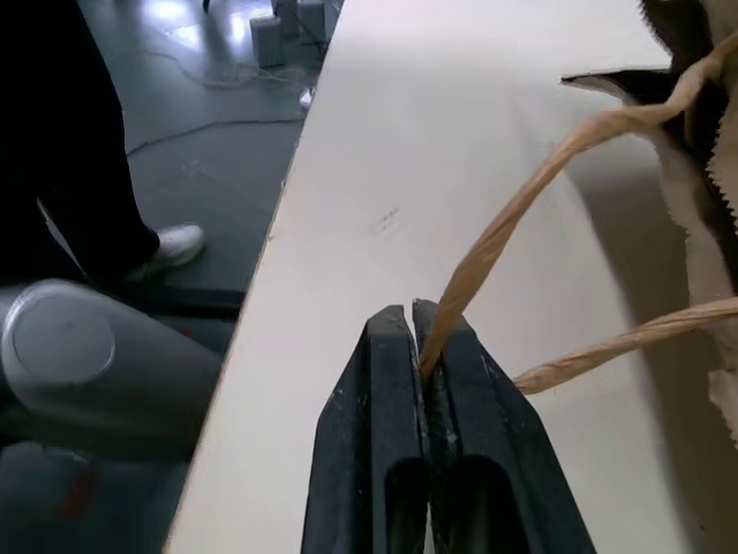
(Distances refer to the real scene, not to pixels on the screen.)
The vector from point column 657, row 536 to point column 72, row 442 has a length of 32.0 cm.
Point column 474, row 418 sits 6.3 cm from the camera.
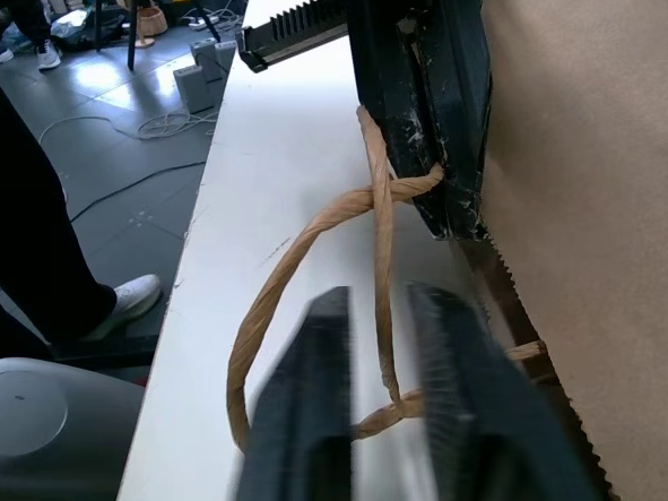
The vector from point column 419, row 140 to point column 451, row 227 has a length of 2.2 cm.
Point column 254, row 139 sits 27.4 cm from the camera.
